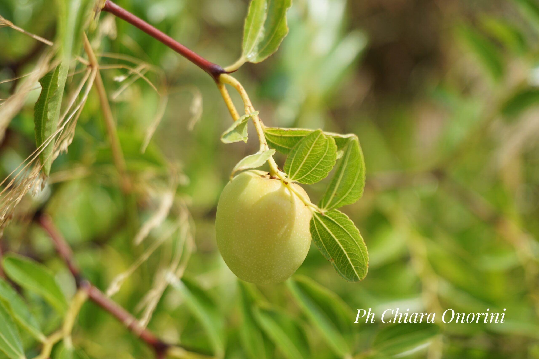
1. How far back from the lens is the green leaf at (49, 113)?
Looks like 13.1 centimeters.
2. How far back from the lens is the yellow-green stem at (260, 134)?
Looks like 13.8 centimeters.
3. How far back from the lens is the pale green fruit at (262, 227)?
Looks like 14.0 centimeters.
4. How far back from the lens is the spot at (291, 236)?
Looks like 14.2 centimeters.
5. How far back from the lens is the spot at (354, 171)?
Looks like 14.2 centimeters.
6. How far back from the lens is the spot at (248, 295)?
Looks like 20.7 centimeters.
